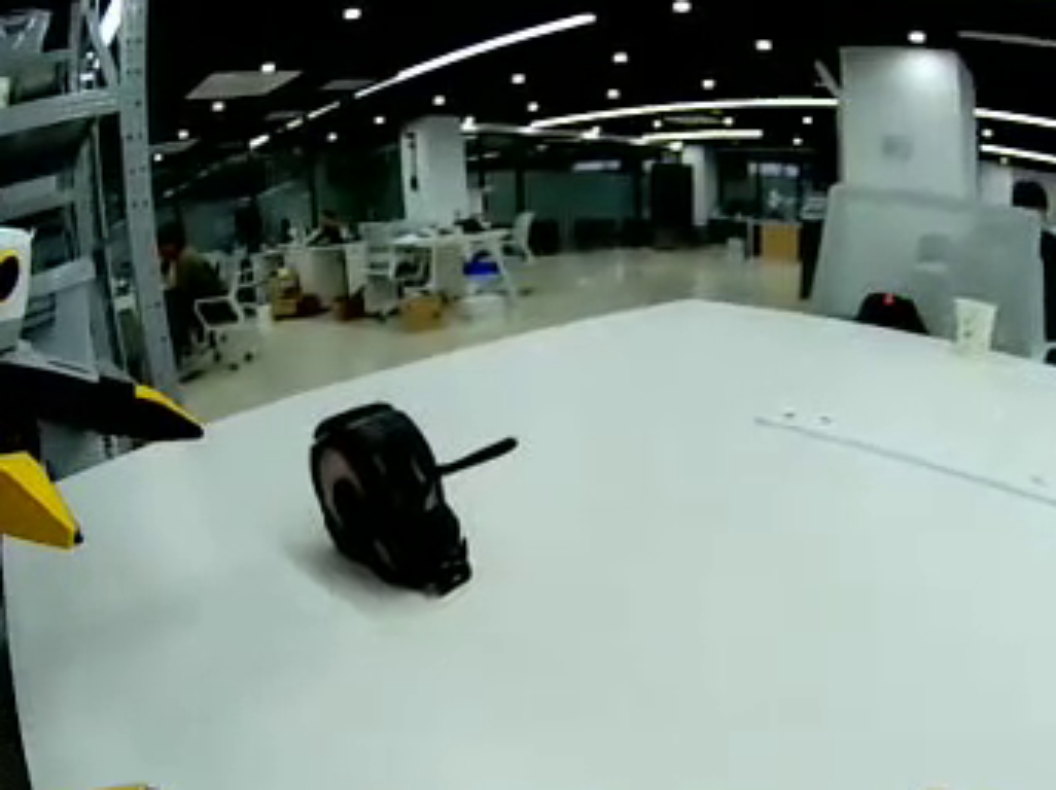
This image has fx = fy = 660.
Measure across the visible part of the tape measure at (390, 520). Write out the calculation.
Physical span ≈ 8.2 cm
Edge pixels: (376, 573), (417, 427)
Span in the image = √((417 − 376)² + (573 − 427)²) = 152 px
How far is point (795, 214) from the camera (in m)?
5.145
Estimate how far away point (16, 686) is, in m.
0.250
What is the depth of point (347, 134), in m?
5.237
